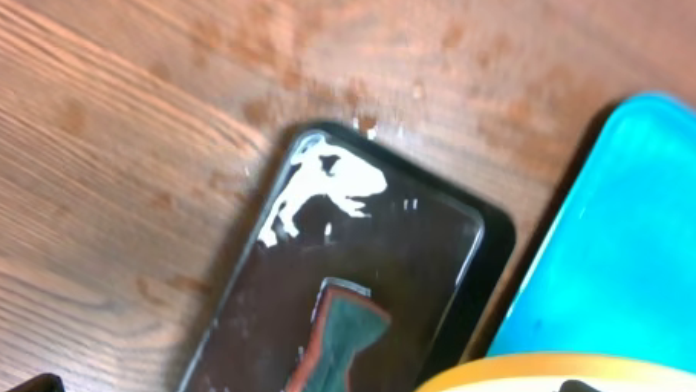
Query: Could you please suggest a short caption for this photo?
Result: Trays on a wooden surface
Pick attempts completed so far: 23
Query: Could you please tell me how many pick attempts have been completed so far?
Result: 23 pick attempts
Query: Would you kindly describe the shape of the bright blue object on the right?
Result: It looks like a rectangle with rounded corners.
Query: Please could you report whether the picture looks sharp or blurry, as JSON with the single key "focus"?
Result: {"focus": "blurry"}
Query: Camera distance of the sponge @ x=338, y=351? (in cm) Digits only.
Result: 39.0
